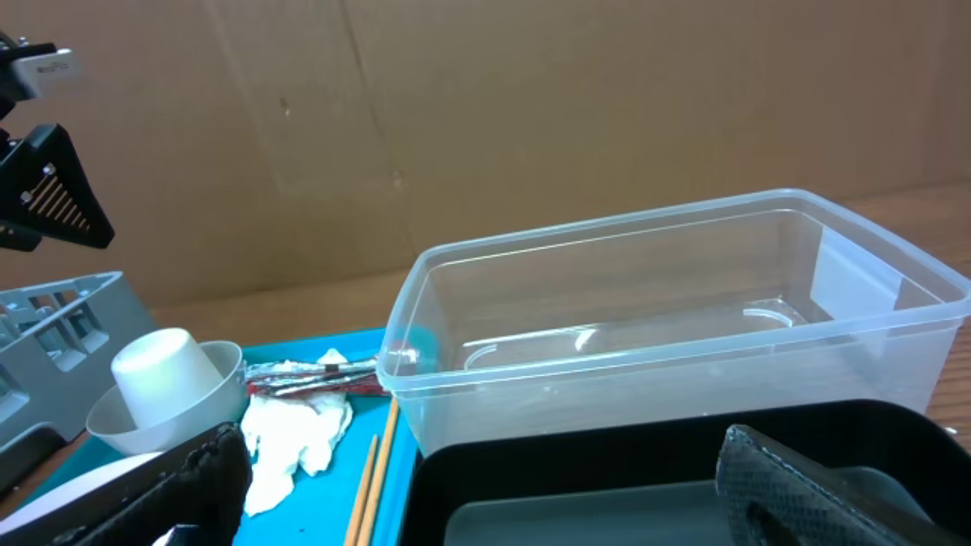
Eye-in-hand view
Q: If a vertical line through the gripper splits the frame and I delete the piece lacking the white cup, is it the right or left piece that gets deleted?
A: Right
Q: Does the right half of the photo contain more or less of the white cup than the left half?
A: Less
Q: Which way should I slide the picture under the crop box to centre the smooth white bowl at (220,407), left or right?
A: Right
